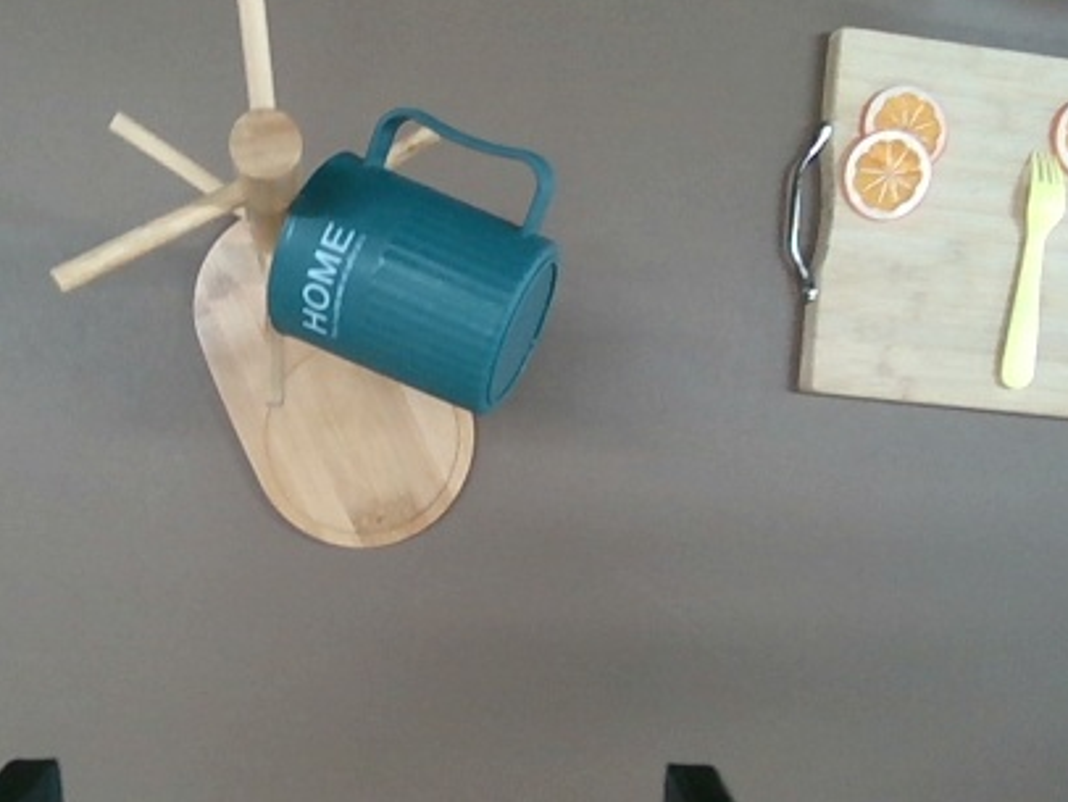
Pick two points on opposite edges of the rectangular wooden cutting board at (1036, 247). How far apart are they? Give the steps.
True size ≈ 23.6 cm
Edge pixels: (1021, 410), (1055, 59)
Apparent size = √((1055 - 1021)² + (410 - 59)²) = 353 px
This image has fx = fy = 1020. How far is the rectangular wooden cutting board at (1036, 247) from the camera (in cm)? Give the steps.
Depth = focal length · true size / apparent size = 1020 · 23.6 / 353 = 68.2 cm
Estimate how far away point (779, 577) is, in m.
0.678
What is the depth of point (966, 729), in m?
0.699
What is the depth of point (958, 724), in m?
0.699
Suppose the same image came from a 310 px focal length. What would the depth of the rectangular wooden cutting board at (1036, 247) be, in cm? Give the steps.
Depth = focal length · true size / apparent size = 310 · 23.6 / 353 = 20.7 cm
